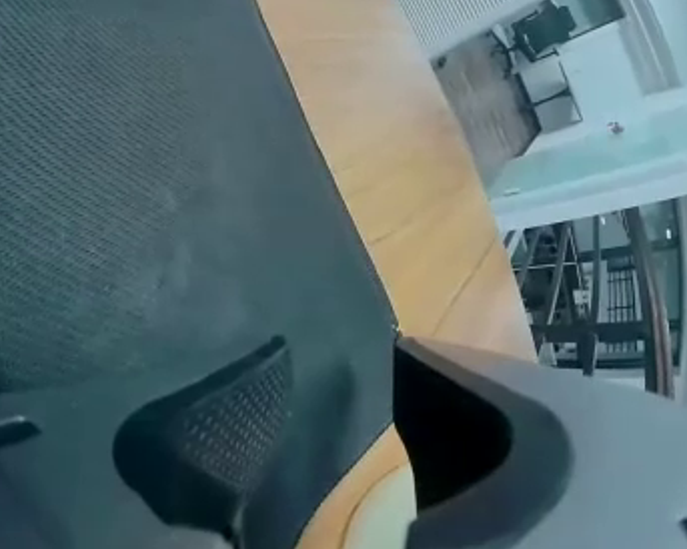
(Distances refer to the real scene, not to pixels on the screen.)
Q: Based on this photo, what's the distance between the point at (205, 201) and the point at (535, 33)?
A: About 4.33 meters.
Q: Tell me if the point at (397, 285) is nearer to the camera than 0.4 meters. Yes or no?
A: Yes.
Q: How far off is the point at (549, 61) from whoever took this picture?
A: About 2.83 meters.
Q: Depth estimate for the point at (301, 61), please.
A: About 0.13 meters.
